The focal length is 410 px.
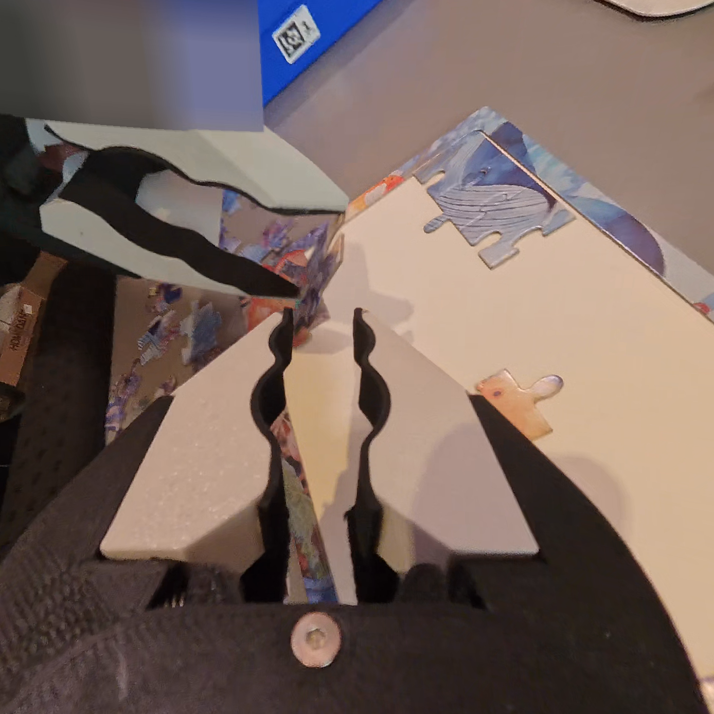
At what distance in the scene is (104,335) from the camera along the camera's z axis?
374 mm

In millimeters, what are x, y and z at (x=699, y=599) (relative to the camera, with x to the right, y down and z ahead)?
(107, 76, 142)

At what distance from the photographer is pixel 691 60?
228mm

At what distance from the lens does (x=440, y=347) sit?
221 mm

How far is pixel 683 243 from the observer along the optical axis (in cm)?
19.1

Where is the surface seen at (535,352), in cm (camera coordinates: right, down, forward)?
(8.1, -0.2, 19.8)

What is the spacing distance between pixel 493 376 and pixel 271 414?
130 mm

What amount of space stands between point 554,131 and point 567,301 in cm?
11.5

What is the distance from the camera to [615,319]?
18.9 centimetres

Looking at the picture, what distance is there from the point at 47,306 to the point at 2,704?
19.76 inches

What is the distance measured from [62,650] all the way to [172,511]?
2.2 cm

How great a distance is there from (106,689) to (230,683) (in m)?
0.013

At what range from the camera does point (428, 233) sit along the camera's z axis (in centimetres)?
25.8

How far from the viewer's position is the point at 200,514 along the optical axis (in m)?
0.066

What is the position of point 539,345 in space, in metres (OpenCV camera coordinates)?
(0.083, -0.006, 0.199)

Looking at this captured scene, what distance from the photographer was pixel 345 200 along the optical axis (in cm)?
14.0

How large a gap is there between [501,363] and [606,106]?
16.1cm

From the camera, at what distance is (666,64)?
234 mm
